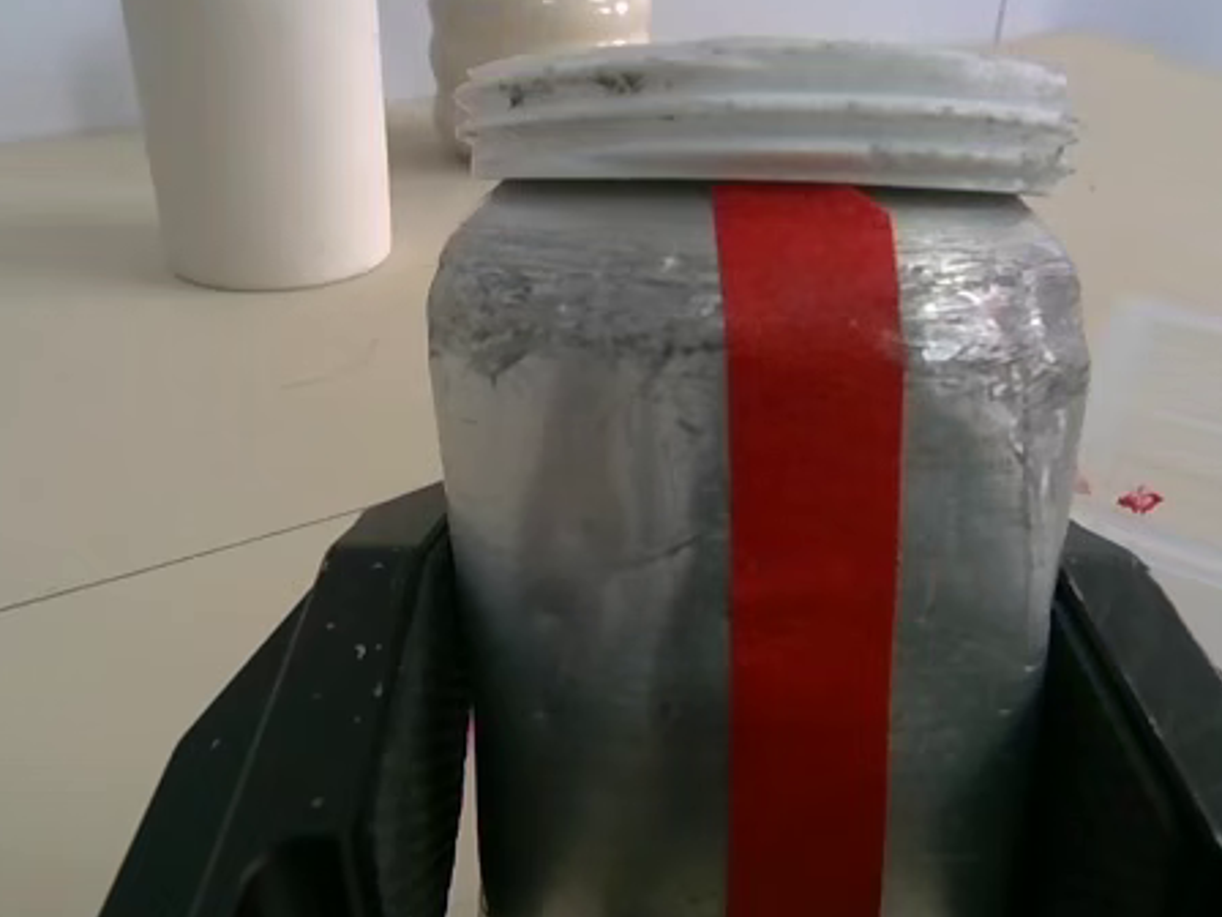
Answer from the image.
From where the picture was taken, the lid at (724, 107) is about 0.06 m away.
